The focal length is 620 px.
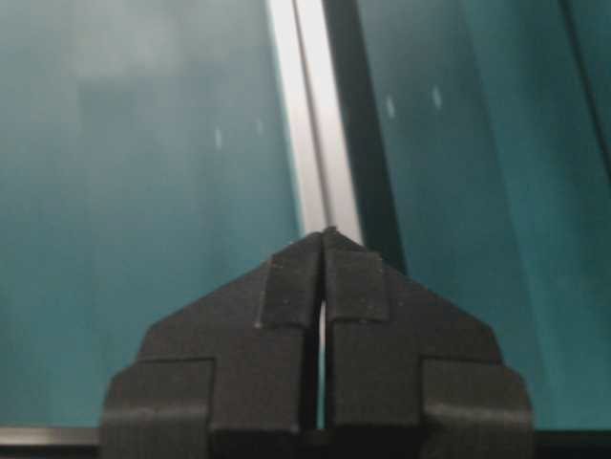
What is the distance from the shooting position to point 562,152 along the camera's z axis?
0.372 m

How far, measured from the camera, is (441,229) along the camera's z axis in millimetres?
376

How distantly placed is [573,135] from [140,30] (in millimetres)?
291

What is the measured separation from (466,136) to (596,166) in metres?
0.077

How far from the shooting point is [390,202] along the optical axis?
0.383 m

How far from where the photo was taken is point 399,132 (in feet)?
1.277

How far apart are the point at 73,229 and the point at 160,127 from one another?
88 mm

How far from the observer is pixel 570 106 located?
0.375m

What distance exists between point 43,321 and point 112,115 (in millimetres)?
143

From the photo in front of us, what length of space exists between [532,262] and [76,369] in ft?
0.938

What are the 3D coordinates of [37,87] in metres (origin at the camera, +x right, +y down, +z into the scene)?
(-0.183, -0.105, 0.431)

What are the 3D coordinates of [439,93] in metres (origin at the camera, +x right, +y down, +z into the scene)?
(0.087, -0.091, 0.390)

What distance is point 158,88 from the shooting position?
1.372 ft

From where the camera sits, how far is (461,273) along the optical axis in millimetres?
370

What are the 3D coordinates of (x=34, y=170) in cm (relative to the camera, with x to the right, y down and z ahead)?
(-18.0, -4.6, 41.9)

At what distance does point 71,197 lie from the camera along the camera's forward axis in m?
0.412

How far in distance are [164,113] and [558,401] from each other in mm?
301

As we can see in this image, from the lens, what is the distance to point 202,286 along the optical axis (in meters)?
0.391
